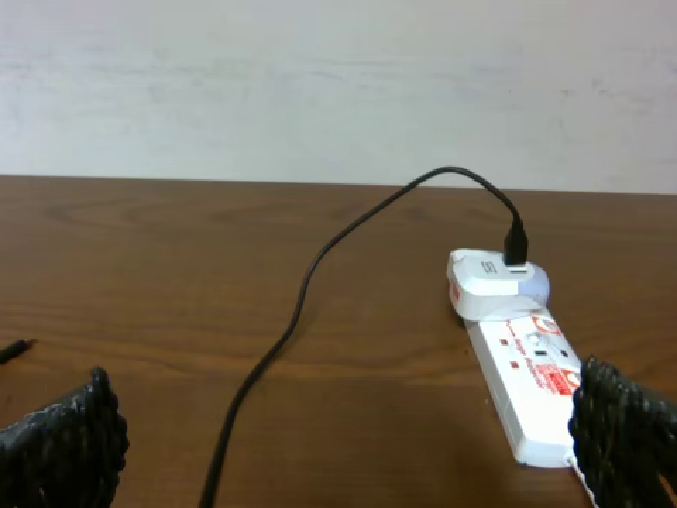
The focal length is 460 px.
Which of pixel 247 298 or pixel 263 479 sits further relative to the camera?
pixel 247 298

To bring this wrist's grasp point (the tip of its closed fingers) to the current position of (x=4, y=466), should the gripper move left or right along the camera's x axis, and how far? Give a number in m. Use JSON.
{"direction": "left", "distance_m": 0.049}

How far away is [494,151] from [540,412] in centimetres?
41.4

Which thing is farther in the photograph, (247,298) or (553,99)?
(553,99)

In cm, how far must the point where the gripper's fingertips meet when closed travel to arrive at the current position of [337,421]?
20.9

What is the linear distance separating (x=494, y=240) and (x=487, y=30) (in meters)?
0.25

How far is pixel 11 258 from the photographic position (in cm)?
44.7

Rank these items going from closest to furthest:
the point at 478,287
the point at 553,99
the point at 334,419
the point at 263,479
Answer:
the point at 263,479 → the point at 334,419 → the point at 478,287 → the point at 553,99

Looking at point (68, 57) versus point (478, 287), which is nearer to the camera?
point (478, 287)

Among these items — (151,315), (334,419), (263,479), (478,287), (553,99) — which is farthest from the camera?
(553,99)

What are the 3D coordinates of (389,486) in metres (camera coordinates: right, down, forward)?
(0.029, 0.129, 0.254)

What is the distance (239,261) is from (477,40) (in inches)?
14.76

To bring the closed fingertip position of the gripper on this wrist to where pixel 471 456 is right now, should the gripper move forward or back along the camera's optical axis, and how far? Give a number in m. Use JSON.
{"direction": "forward", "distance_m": 0.175}

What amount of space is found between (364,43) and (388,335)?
1.167 ft

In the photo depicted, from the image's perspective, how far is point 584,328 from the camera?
374mm

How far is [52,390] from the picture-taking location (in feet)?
1.01

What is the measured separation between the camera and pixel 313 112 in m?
0.57

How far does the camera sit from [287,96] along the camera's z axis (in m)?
0.56

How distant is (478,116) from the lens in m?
0.58

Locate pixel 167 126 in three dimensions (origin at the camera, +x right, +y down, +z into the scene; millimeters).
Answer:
(-219, -164, 584)

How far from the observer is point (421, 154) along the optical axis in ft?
1.97

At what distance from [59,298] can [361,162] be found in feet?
1.25

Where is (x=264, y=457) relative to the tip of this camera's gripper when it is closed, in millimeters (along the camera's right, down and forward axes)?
(-43, 85, 173)

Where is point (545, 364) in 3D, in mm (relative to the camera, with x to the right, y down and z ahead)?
(135, 72, 297)

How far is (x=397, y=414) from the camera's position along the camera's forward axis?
0.971 ft

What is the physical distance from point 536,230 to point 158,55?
486mm

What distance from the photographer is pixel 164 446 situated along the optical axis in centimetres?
27.3
